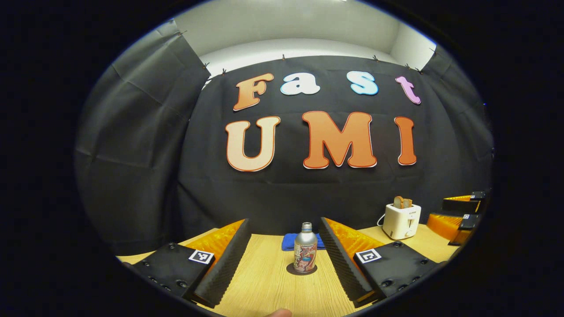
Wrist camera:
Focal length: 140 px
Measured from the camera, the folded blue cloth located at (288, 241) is 48.6 cm away.
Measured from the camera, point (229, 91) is 79.7 cm away.
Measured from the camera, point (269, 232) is 60.8 cm away.
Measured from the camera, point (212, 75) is 92.9 cm away.
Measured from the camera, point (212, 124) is 73.6 cm away.
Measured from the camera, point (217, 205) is 63.8 cm away.
